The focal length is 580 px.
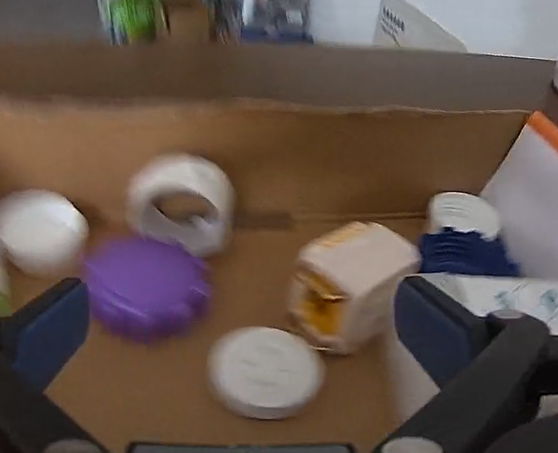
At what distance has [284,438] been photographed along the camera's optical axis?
0.675 feet

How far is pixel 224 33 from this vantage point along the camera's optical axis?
6.798 feet

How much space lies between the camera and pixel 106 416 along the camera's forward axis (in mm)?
201

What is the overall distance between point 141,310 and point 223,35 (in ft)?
6.55

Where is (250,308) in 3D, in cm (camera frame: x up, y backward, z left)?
(-3.7, -25.5, 1.2)

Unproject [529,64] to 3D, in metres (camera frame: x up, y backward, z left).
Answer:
(0.173, -0.591, -0.284)

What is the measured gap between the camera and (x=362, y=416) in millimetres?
217

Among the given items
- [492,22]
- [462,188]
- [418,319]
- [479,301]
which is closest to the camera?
[418,319]

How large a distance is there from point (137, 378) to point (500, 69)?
1.629ft

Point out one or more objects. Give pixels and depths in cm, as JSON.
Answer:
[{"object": "flat white lid", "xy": [266, 372], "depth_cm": 21.7}, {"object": "small white-and-yellow box", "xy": [353, 285], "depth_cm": 21.8}, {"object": "purple ridged cap", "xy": [145, 285], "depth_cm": 23.2}, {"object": "open cardboard box", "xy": [233, 122], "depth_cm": 26.1}]

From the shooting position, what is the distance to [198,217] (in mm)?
266

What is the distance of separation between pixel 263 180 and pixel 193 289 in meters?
0.07

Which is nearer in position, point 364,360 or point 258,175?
point 364,360

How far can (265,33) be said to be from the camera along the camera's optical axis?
6.301 feet

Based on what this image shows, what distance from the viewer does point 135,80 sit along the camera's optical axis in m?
0.42

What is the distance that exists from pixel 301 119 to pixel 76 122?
4.08 inches

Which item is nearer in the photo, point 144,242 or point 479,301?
point 479,301

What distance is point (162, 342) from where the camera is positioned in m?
0.23
